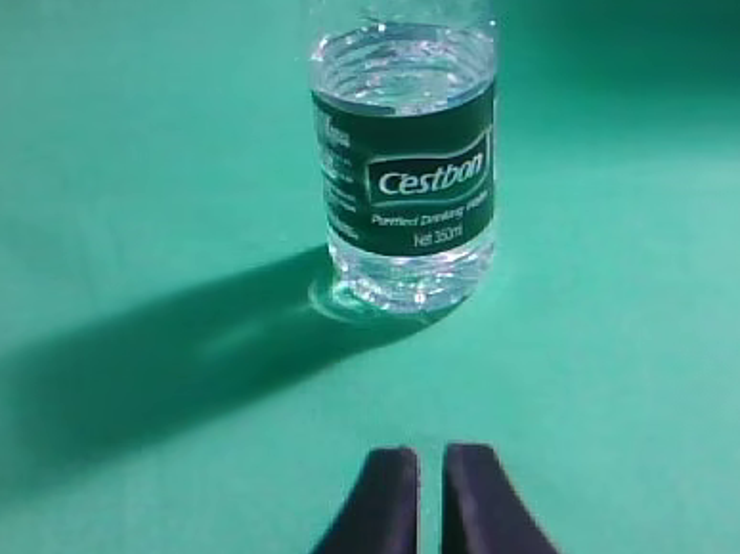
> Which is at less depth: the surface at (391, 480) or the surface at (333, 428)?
The surface at (391, 480)
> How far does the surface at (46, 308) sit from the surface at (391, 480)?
28.1 cm
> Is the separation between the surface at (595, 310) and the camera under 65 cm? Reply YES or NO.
YES
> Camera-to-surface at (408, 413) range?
30.0 cm
